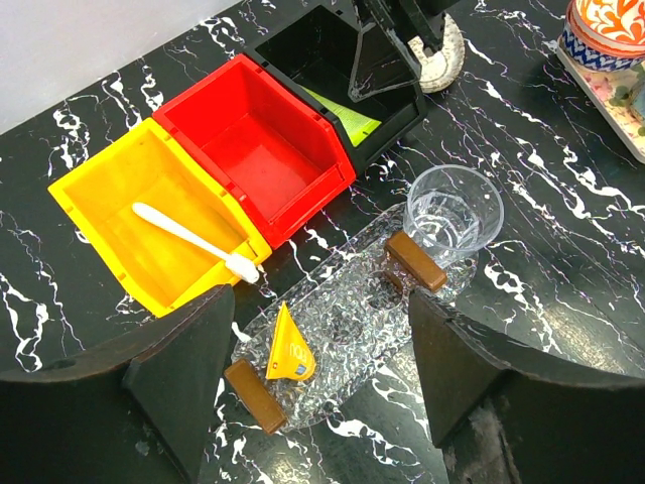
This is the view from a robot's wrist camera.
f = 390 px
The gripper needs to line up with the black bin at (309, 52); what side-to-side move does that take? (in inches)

Roughly 0.7 inches to the left.

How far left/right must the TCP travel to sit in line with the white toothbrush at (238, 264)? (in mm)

About 78 millimeters to the left, I think.

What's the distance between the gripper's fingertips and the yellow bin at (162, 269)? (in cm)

approx 31.7 centimeters

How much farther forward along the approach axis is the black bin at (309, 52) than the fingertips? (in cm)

Looks like 42.9 centimeters.

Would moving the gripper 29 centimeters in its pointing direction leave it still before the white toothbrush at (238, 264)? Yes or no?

No.

